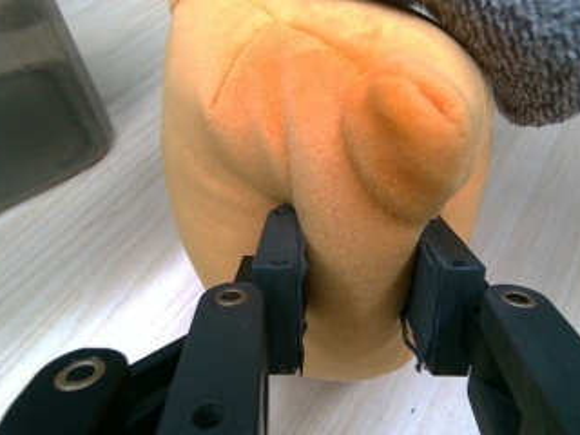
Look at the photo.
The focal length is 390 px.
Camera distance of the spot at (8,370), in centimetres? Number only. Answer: 18.3
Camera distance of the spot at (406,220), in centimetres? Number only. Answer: 8.3
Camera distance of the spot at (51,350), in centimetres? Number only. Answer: 18.7
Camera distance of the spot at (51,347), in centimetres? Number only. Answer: 18.8
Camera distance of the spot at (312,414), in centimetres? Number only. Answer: 16.6
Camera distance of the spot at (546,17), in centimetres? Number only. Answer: 8.9
